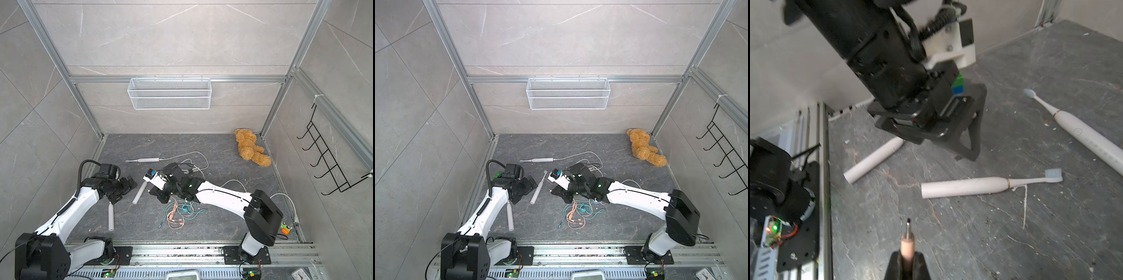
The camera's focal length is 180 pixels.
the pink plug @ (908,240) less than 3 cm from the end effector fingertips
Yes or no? Yes.
